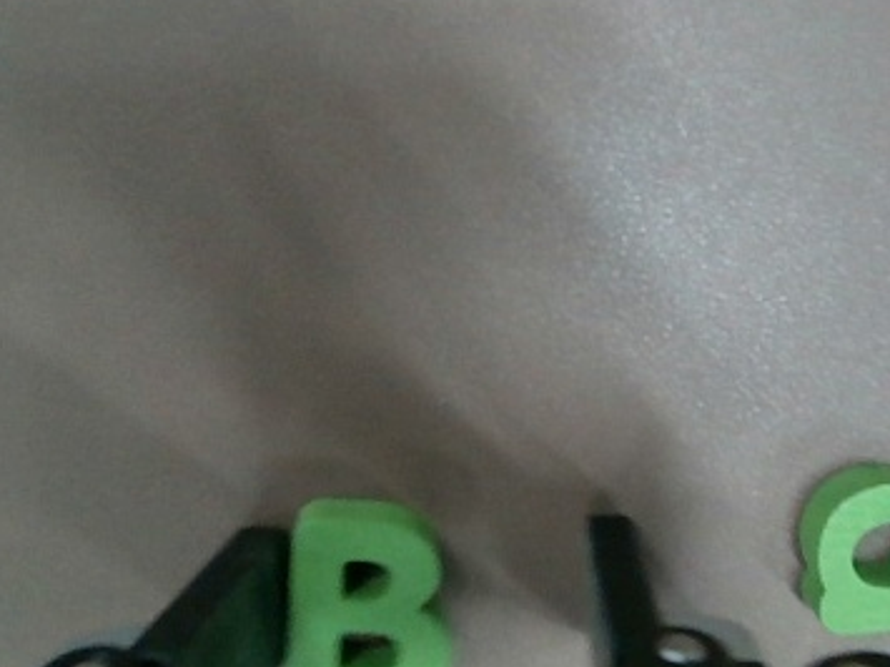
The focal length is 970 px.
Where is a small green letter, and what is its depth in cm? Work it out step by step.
Location: (372, 645)
Edge pixels: (292, 606), (429, 606)
Apparent size = 429 - 292 = 137 px
Actual size: about 2.0 cm
Distance = focal length * actual size / apparent size = 970 * 2.0 / 137 = 14.2 cm
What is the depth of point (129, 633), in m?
0.150
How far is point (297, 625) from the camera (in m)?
0.142
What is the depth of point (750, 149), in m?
0.147
